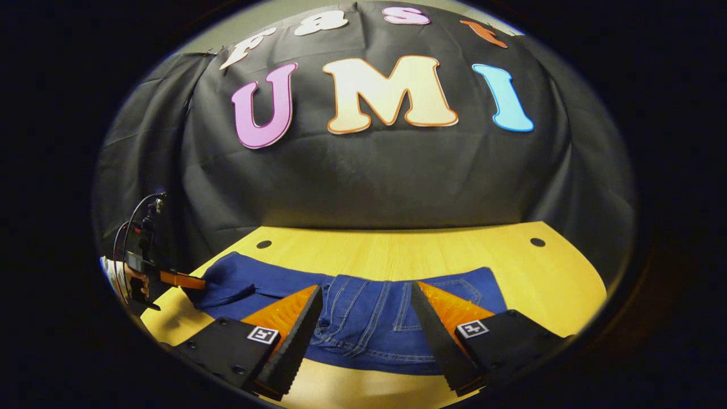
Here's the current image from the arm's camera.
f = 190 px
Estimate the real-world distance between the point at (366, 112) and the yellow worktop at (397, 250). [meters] 0.43 m
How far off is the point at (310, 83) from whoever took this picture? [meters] 0.41 m
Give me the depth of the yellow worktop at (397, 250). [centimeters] 46 cm
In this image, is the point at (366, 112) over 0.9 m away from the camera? no
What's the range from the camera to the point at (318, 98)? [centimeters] 43 cm
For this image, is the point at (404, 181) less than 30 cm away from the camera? no
